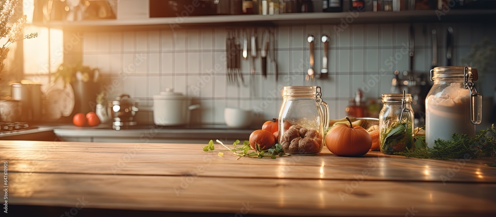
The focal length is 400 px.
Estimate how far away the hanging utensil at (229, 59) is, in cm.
285.2
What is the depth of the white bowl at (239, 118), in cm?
260.0
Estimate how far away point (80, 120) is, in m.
2.553
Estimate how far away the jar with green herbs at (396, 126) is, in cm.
100.0
